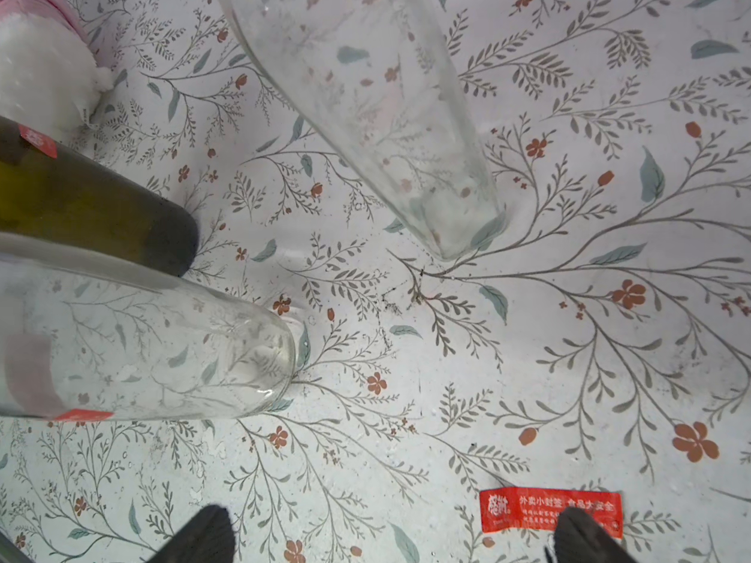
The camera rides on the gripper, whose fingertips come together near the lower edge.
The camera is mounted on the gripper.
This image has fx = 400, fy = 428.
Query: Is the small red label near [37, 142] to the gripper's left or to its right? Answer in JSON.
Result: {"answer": "left"}
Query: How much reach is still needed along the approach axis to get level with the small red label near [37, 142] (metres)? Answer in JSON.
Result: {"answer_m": 0.228}
